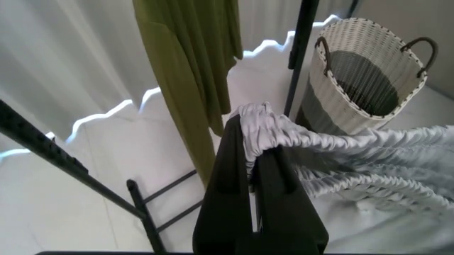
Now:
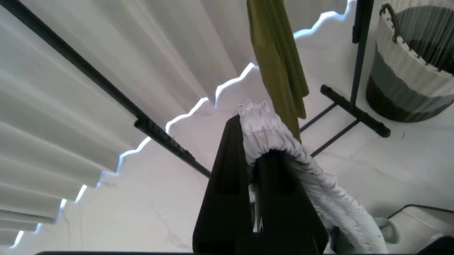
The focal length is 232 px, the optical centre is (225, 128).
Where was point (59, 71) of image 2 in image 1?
out of view
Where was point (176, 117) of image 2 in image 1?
[90, 115]
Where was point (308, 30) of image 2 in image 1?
[250, 52]
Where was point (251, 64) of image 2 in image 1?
hidden
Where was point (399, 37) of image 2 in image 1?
[329, 71]
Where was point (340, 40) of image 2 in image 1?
[277, 68]
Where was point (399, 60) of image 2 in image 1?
[327, 93]
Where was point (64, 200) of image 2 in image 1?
out of view
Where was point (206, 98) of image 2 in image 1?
[131, 101]
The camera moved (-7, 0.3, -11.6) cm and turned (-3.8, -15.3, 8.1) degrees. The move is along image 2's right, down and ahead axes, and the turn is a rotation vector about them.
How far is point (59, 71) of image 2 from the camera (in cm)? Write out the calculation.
In image 1: out of view, so can't triangulate
Depth by eye ≈ 97.9 cm
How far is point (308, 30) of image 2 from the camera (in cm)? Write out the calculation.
In image 1: (250, 52)
Lens distortion: small
With the camera's turn undone = (250, 52) rotated by (3.8, 15.3, -8.1) degrees = (304, 21)
Parallax in y = 21 − 30 = -9 px, too small to triangulate
Depth by eye ≈ 150.6 cm
